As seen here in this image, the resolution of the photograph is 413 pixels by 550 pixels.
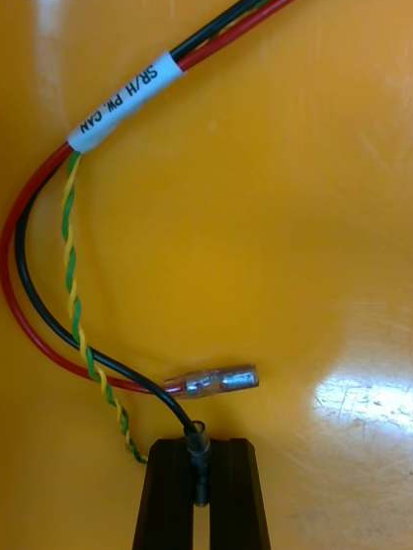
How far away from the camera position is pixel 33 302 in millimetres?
88

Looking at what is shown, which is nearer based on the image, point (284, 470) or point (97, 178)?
point (97, 178)

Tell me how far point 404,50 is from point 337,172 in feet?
0.079

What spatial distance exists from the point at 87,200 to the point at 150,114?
0.022m

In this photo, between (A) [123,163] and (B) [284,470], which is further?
(B) [284,470]

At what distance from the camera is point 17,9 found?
67 mm

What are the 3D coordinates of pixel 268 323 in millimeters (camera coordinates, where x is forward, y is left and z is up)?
(90, -14, -11)

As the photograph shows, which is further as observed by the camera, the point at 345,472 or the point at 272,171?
the point at 345,472

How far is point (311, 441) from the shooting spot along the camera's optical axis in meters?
0.103

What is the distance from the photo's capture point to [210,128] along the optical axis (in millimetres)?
75

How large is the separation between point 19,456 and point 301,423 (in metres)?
0.076

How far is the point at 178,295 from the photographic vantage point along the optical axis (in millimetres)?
88

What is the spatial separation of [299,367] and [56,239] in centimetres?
6.3

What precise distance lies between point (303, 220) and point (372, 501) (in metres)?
0.084

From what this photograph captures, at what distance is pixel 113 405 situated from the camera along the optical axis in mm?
99

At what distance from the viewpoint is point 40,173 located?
77 millimetres

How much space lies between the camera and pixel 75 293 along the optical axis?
0.088m

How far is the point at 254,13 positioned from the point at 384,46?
0.024 meters

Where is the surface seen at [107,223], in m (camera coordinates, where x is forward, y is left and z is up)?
(0.082, 0.021, 0.011)

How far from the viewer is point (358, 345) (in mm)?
92

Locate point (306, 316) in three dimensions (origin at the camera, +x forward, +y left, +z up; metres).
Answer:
(0.089, -0.023, -0.009)
